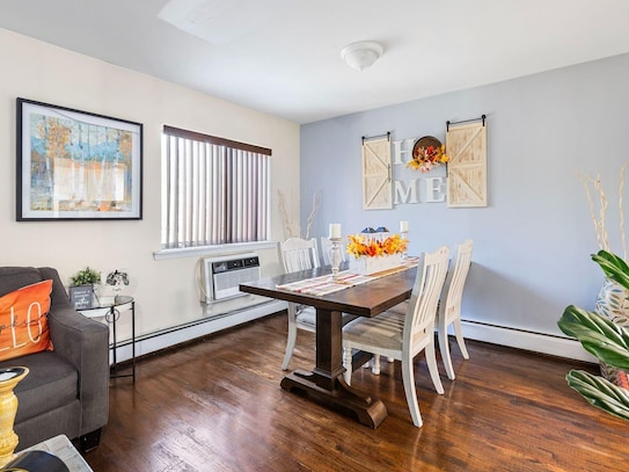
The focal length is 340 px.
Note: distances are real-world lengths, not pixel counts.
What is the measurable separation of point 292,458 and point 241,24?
8.29 ft

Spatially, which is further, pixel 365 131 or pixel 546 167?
pixel 365 131

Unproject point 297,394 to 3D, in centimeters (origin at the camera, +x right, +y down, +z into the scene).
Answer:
(-12, 109, 234)

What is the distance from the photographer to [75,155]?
98.3 inches

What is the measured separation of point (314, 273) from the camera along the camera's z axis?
9.04 ft

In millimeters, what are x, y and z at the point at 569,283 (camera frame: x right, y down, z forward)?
(2157, 402, 2939)

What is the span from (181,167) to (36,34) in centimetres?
136

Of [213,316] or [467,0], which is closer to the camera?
[467,0]

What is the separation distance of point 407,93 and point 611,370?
2.84m

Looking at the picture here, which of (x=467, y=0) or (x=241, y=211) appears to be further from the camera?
(x=241, y=211)

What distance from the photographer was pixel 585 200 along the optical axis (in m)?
2.88

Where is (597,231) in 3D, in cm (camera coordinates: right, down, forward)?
(228, -4, 281)

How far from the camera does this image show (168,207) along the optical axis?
3.18 m

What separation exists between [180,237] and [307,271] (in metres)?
1.37

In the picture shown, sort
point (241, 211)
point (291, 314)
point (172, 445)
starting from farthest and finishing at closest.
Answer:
point (241, 211)
point (291, 314)
point (172, 445)

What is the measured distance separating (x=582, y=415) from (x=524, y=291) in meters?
1.22

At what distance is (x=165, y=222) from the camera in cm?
317

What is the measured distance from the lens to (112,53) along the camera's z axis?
8.33 ft

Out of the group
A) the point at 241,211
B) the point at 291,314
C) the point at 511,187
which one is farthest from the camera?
the point at 241,211

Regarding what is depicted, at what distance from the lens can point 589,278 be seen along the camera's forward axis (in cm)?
286

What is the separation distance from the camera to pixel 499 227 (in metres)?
3.25

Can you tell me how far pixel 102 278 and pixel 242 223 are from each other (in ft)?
5.17

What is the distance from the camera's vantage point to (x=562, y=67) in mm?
2933
